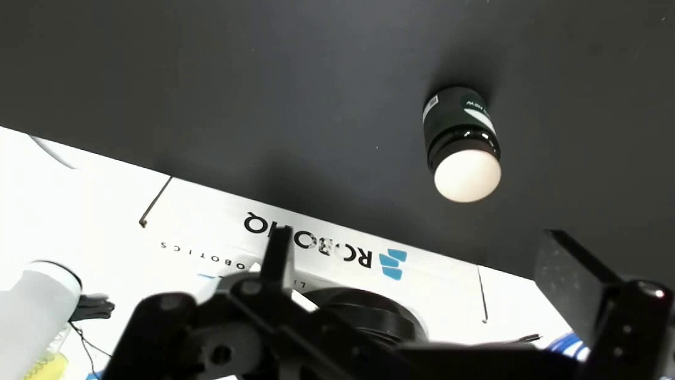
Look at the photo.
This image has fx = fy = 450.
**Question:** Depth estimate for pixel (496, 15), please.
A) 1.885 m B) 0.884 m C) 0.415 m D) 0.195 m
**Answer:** C) 0.415 m

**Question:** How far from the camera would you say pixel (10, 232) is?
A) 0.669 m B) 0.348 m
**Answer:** A) 0.669 m

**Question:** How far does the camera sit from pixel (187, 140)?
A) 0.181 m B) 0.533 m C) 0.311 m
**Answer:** B) 0.533 m

